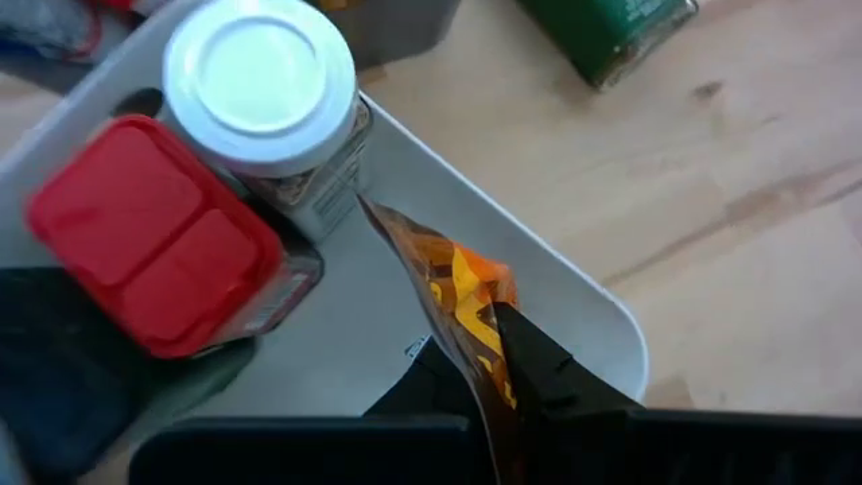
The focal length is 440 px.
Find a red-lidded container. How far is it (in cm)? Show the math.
Pixel: (154, 236)
Edges: (72, 159), (235, 315)
Span in the image = √((235 − 72)² + (315 − 159)²) = 226 px
Physical span ≈ 6.4 cm
Depth = focal length × physical span ÷ span in the image = 440 × 6.4 ÷ 226 = 12.5 cm
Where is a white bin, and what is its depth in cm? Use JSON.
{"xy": [591, 317], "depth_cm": 14.9}
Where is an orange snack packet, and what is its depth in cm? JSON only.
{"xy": [463, 303], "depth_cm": 8.6}
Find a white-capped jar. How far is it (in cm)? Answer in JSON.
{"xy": [263, 81], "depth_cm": 10.3}
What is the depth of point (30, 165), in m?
0.129
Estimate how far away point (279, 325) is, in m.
0.200
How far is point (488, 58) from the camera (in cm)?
22.9
